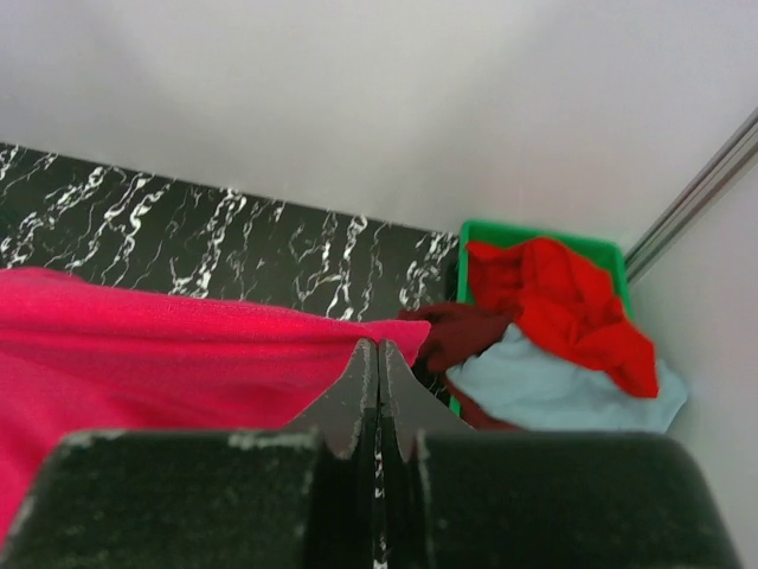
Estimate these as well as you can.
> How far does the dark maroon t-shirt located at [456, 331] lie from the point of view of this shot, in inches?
21.5
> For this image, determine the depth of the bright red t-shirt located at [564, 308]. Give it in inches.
21.6
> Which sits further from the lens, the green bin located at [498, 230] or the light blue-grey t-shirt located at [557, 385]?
green bin
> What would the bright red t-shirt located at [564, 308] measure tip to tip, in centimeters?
28.5
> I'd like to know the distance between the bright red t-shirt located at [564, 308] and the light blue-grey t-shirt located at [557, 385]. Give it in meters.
0.091
